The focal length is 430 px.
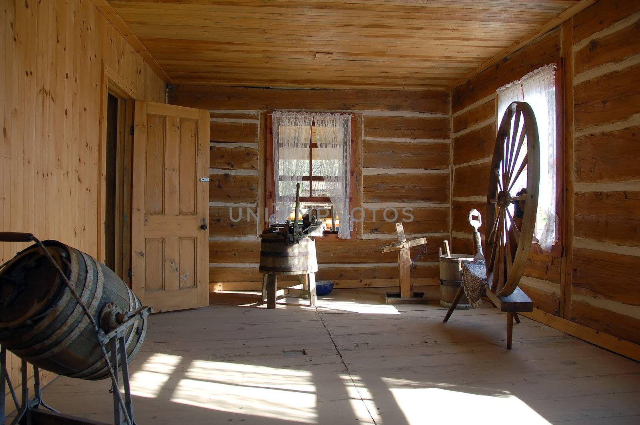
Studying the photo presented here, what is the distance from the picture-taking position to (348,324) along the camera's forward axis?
4.30 metres

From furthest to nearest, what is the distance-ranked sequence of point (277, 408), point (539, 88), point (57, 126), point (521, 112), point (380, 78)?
point (380, 78) > point (539, 88) > point (521, 112) > point (57, 126) > point (277, 408)

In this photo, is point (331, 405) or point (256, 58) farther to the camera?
point (256, 58)

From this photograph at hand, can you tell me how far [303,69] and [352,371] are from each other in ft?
13.1

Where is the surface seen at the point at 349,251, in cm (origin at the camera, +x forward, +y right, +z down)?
(636, 44, 58)

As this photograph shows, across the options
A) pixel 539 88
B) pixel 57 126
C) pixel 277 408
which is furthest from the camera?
pixel 539 88

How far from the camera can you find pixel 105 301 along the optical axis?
6.07ft

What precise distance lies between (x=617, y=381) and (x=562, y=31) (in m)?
3.21

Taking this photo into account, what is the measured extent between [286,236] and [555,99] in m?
3.10

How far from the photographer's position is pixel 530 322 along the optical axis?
435 centimetres

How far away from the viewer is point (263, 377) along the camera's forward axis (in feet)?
9.68

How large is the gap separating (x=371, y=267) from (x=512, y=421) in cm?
409

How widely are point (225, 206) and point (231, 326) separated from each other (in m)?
2.30

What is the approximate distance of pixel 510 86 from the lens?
16.3 ft

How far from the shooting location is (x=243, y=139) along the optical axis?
6.19m

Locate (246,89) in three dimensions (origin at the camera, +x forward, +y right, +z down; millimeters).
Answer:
(6250, -1082, -1808)

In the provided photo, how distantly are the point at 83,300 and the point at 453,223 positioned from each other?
18.3 feet

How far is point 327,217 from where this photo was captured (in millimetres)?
6449

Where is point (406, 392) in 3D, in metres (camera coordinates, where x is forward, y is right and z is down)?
(2.70, 0.55, 1.14)

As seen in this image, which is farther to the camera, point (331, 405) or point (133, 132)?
point (133, 132)

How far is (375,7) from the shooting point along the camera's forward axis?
12.7 ft

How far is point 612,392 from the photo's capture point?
2707 mm

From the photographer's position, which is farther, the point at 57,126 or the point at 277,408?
the point at 57,126
